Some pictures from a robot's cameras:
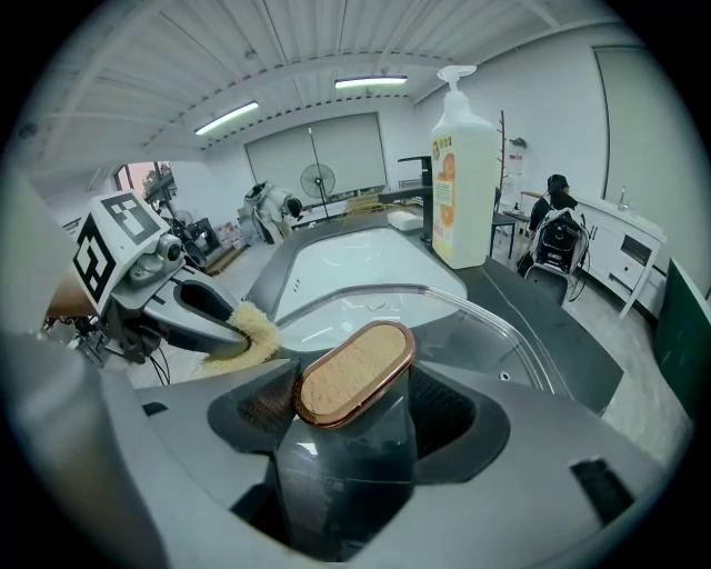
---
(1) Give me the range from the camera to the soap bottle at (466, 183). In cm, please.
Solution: 17.9
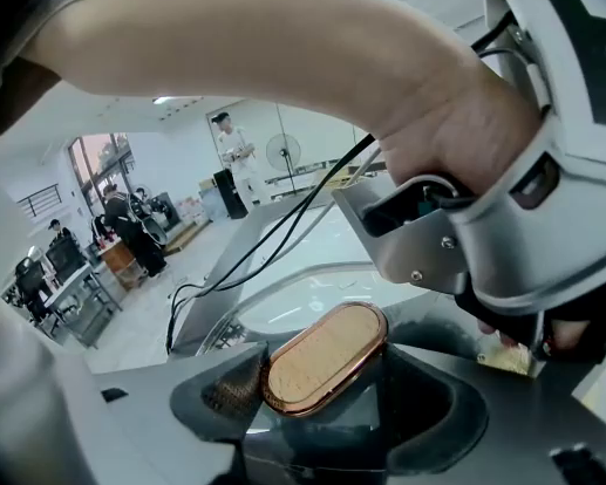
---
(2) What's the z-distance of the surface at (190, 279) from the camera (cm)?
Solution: 217.7
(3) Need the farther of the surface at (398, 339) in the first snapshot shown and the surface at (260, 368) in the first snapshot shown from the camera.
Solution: surface at (398, 339) in the first snapshot shown
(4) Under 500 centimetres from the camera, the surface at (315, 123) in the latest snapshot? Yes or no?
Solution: yes
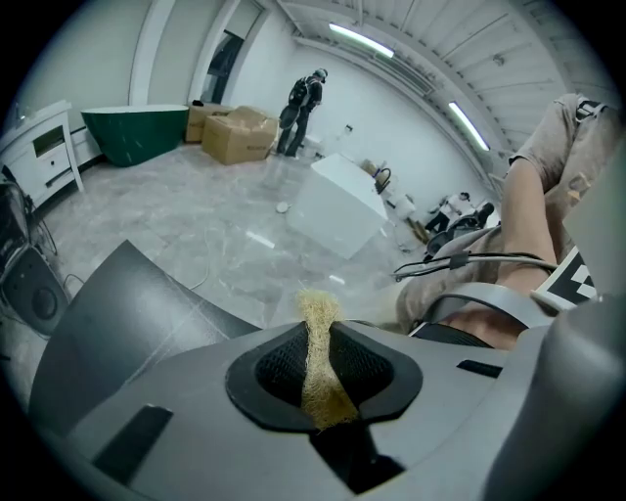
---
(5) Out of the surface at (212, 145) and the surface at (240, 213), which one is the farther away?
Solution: surface at (212, 145)
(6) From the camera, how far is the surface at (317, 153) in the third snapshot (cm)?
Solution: 320.5
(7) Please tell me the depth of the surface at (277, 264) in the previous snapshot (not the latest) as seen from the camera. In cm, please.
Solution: 32.3
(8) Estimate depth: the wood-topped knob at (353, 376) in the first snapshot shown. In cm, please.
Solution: 7.8
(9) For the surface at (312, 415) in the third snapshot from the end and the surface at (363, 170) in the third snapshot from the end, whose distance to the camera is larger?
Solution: surface at (363, 170) in the third snapshot from the end
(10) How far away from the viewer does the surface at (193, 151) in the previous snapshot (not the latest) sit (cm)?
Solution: 391.1
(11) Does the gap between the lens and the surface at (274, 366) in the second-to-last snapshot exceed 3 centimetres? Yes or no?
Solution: yes
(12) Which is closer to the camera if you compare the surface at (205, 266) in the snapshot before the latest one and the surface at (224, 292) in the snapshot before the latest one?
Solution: surface at (224, 292) in the snapshot before the latest one
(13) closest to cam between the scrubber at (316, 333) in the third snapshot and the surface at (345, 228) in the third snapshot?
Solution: scrubber at (316, 333) in the third snapshot
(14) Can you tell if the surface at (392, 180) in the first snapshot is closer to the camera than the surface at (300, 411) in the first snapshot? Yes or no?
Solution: no
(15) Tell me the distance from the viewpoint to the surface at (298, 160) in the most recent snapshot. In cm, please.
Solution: 266.0
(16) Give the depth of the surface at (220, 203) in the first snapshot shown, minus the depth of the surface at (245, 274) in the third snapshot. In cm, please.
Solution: 257.8
